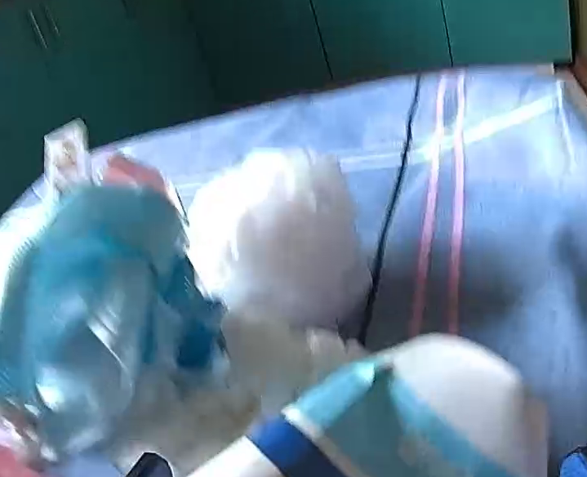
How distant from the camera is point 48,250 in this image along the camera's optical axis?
123 millimetres

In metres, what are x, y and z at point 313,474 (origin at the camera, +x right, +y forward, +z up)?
(0.003, 0.100, -0.051)

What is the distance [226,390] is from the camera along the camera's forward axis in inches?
5.22

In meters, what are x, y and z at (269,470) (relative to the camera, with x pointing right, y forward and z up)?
(-0.006, 0.098, -0.049)

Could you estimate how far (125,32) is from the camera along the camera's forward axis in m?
1.36

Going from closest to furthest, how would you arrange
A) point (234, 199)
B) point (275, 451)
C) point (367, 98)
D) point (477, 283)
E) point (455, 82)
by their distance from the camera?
point (275, 451) < point (234, 199) < point (477, 283) < point (455, 82) < point (367, 98)

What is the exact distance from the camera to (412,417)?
11.0 centimetres

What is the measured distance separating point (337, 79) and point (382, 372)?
5.829ft

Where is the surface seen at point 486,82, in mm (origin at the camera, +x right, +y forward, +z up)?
(128, 317, 111)

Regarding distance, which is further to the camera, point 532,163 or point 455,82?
point 455,82

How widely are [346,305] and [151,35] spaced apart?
153.7 centimetres

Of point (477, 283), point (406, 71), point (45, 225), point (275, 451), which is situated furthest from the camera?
point (406, 71)

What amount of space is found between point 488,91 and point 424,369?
249mm

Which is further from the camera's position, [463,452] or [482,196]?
[482,196]

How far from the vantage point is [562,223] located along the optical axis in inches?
7.92

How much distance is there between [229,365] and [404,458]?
2.23 inches

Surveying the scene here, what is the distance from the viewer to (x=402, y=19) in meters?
1.58

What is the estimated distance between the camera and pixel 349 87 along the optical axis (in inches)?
70.04

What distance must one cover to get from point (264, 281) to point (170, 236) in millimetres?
47

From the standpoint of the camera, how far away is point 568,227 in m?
0.20

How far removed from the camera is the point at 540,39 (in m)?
1.49

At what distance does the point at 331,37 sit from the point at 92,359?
1732 millimetres
